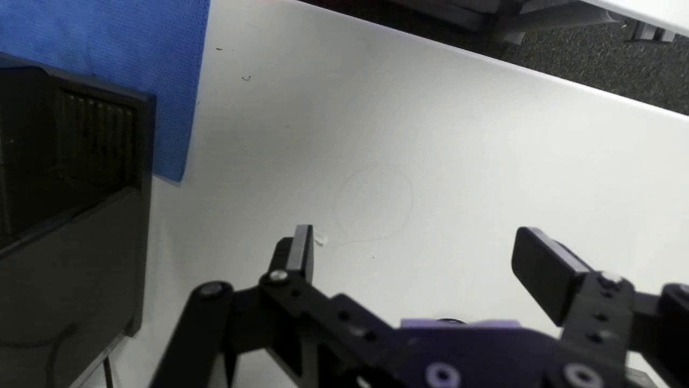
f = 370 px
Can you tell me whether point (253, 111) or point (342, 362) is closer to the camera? point (342, 362)
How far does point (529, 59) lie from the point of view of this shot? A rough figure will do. 120 centimeters
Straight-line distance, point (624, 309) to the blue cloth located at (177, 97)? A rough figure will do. 39 centimeters
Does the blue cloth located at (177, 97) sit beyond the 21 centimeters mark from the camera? yes
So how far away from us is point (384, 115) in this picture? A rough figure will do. 37 centimeters
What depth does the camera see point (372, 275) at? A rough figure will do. 43 centimeters
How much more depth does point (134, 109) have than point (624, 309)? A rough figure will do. 28 centimeters
